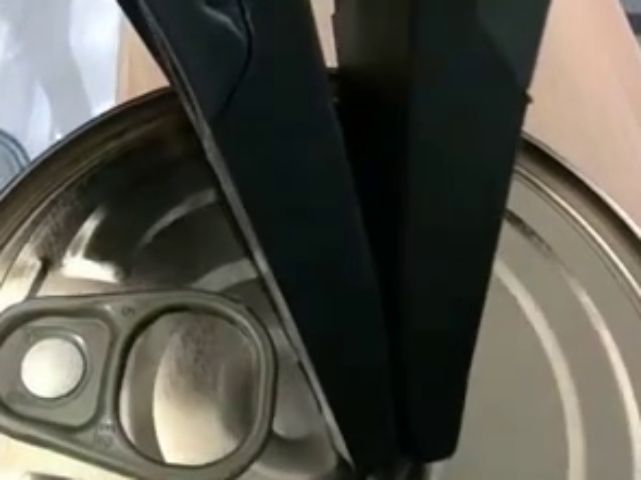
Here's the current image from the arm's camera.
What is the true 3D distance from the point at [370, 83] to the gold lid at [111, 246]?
Roughly 4.5 centimeters in a straight line.
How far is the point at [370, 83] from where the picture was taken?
It's 7.9 centimeters away.
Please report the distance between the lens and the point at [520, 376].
Looks like 9.7 centimeters.
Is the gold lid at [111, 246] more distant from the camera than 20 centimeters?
No.
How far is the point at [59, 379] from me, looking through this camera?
Estimated at 9.3 centimeters.
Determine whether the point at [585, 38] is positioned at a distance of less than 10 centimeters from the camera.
No.
